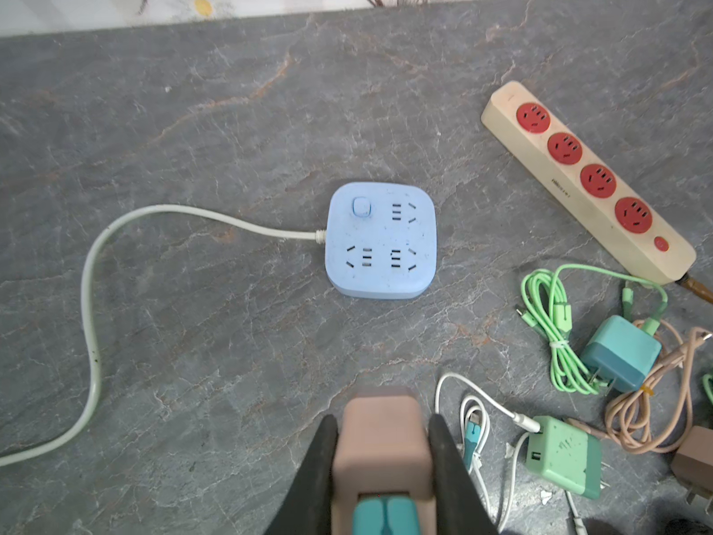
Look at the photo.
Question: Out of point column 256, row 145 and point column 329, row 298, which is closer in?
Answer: Point column 329, row 298.

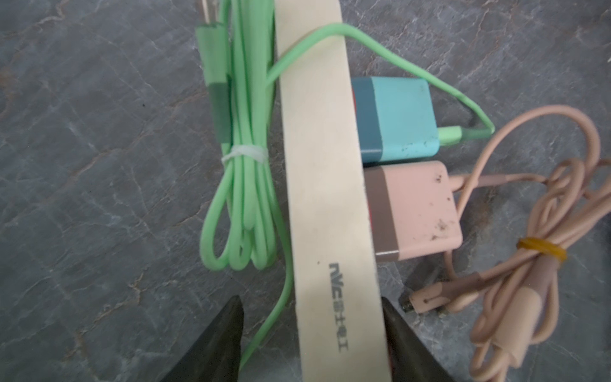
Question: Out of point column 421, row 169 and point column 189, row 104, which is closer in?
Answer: Point column 421, row 169.

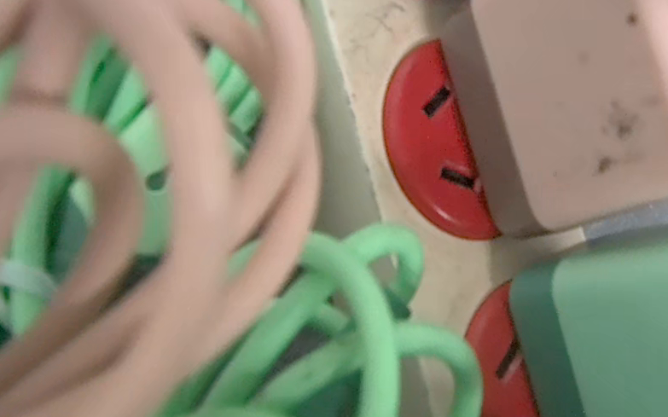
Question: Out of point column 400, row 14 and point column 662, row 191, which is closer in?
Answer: Point column 662, row 191.

